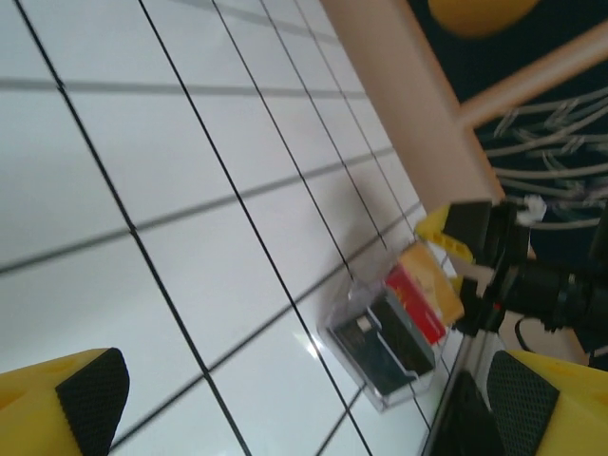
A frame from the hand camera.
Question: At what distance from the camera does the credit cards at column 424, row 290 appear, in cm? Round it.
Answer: I'd say 36 centimeters.

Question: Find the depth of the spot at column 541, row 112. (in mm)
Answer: Maybe 564 millimeters.

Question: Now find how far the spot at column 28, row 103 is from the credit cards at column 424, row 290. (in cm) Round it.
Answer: Close to 34 centimeters.

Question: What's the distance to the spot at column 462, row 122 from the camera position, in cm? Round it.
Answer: The depth is 62 centimeters.

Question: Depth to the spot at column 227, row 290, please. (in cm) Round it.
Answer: About 27 centimeters.

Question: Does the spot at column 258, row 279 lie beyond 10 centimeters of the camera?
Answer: yes

